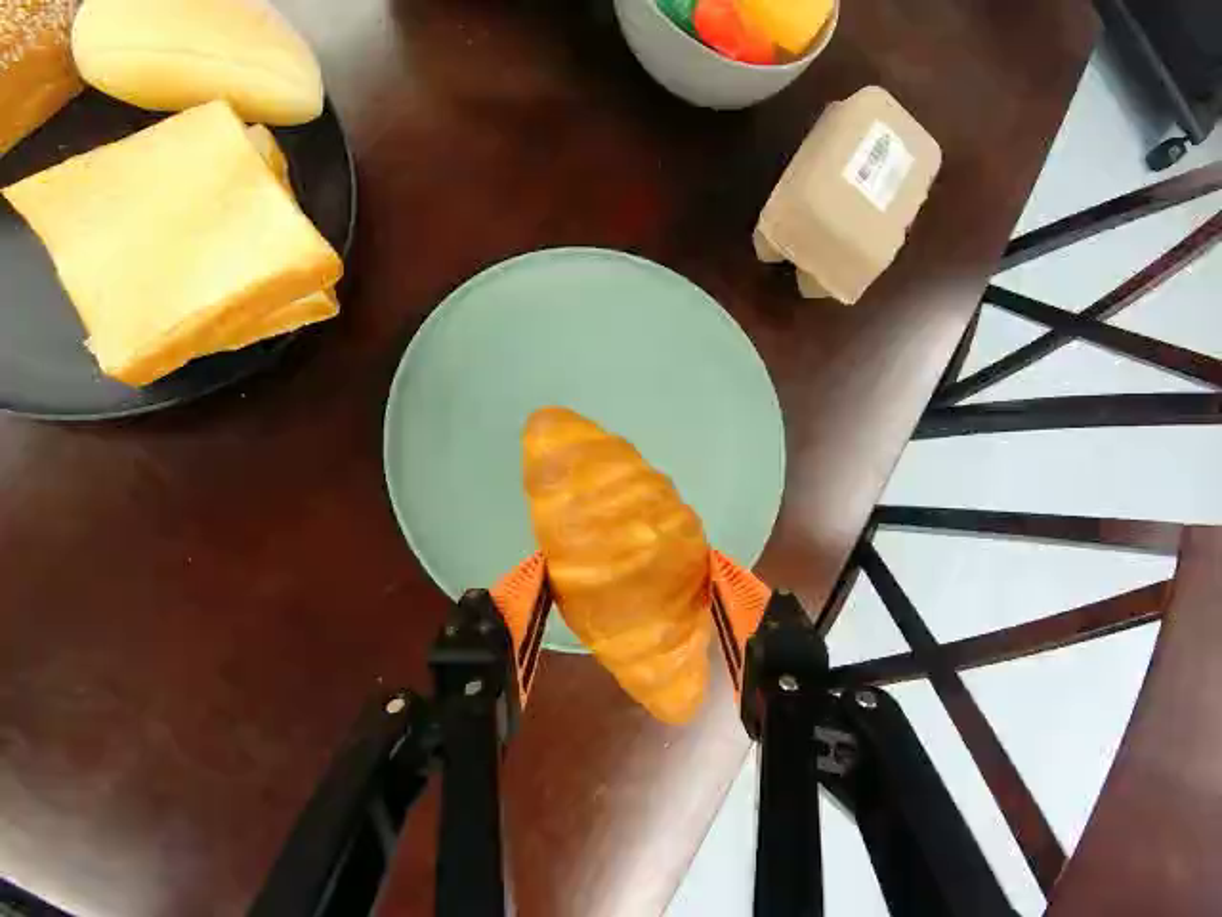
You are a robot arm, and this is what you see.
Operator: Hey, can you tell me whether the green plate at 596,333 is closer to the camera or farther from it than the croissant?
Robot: farther
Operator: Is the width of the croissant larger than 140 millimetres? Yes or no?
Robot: no
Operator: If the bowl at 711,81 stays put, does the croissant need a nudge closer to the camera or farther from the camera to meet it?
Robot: farther
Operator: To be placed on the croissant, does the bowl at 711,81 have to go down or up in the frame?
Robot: down
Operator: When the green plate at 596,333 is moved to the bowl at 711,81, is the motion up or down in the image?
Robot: up
